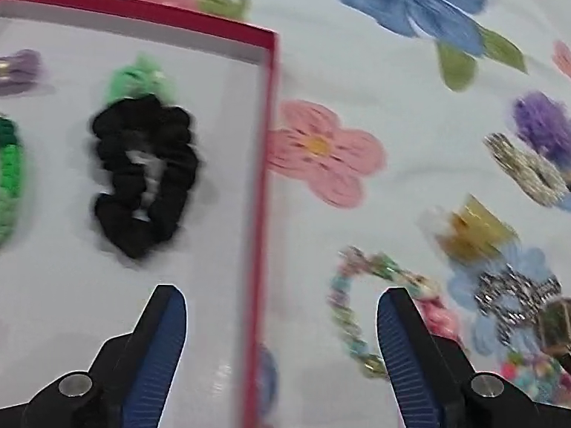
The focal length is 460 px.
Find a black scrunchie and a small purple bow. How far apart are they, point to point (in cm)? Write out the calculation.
Black scrunchie: pixel (143, 117), depth ≈ 23.7 cm
Small purple bow: pixel (7, 73), depth ≈ 23.4 cm
Difference across the image ≈ 9.5 cm
Depth difference = 23.7 - 23.4 = 0.3 cm
Straight-line distance = √(difference across the image² + depth difference²) = √(9.5² + 0.3²) = 9.5 cm
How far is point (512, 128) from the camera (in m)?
0.398
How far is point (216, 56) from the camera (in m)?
0.310
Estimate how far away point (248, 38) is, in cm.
30.7
